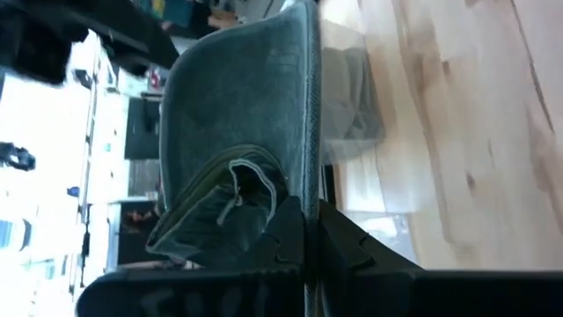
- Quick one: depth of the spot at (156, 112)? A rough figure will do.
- Around 321 centimetres.
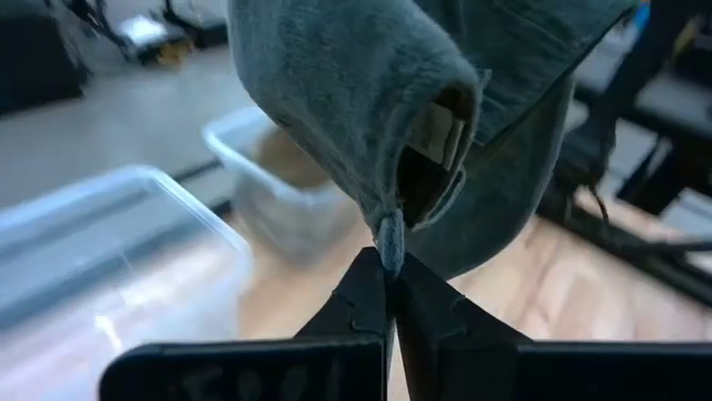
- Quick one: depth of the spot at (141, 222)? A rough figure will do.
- Around 41 centimetres.
